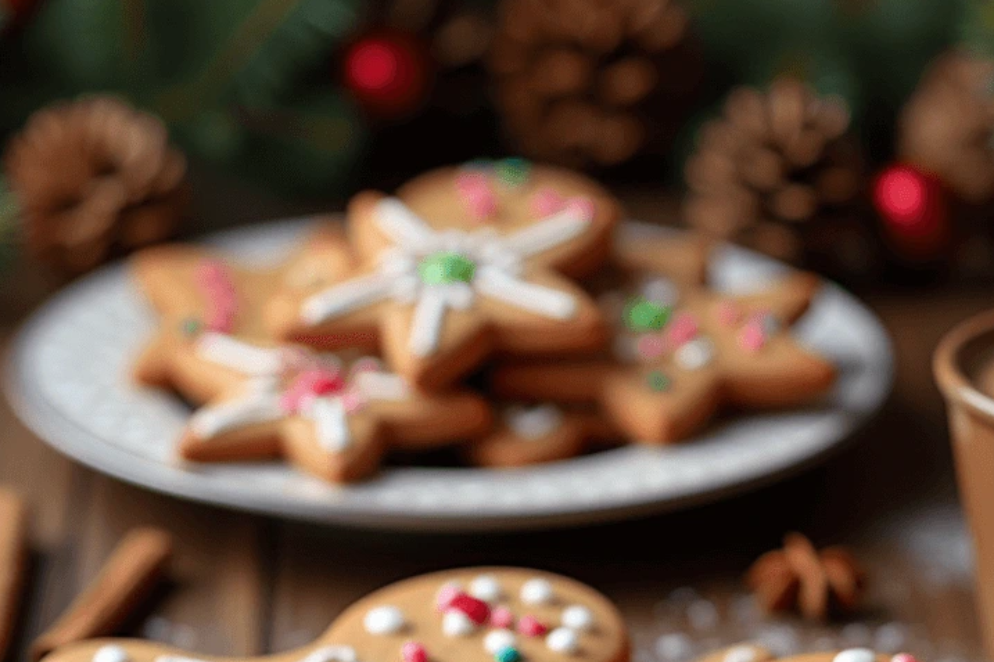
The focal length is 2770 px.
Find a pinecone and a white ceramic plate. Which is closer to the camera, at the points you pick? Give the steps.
Pinecone: pixel (594, 60), depth ≈ 77.5 cm
White ceramic plate: pixel (417, 499), depth ≈ 58.5 cm
Comparison: 58.5 < 77.5
Closer: white ceramic plate
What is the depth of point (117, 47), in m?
0.743
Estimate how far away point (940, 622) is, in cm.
59.2
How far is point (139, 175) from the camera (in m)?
0.736
